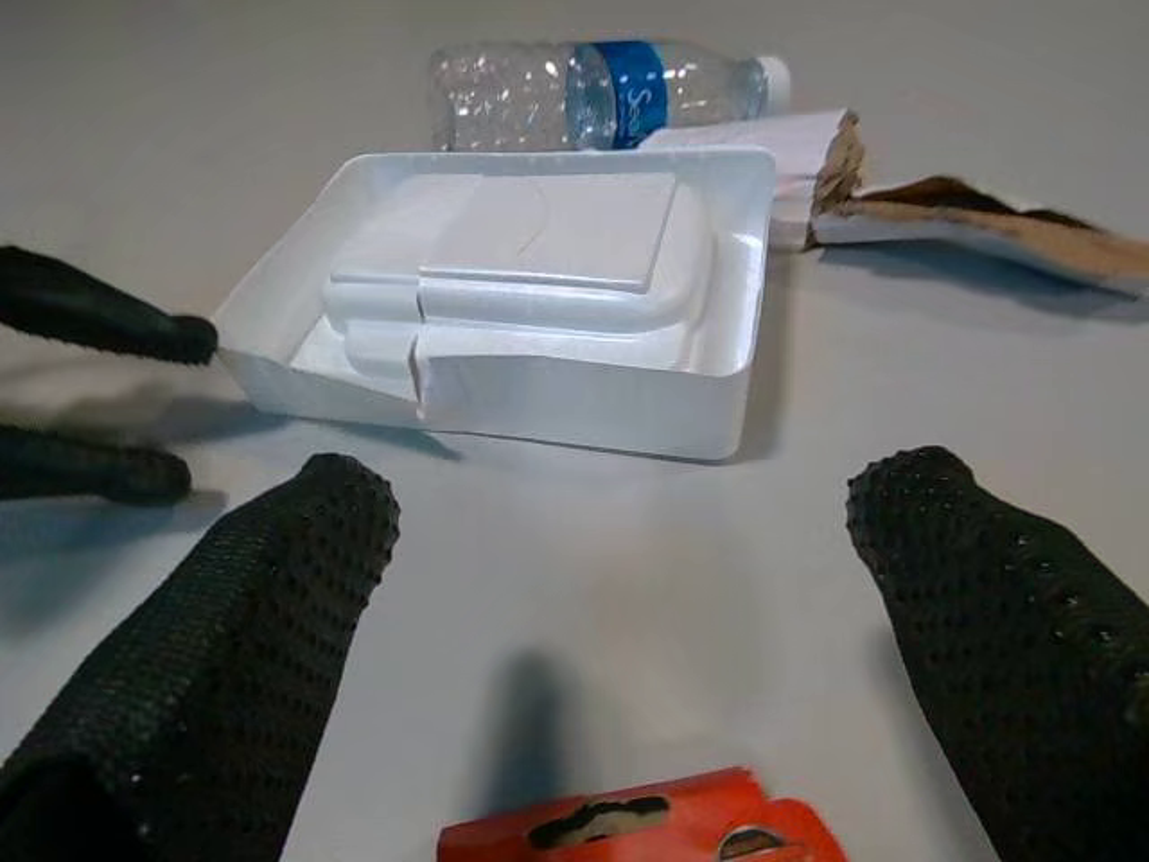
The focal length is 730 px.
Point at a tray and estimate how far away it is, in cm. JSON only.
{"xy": [539, 290], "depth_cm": 18.7}
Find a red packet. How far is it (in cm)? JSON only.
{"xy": [647, 837], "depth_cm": 10.9}
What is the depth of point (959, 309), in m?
0.205
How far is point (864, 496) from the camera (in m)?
0.097
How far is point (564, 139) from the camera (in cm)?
27.6
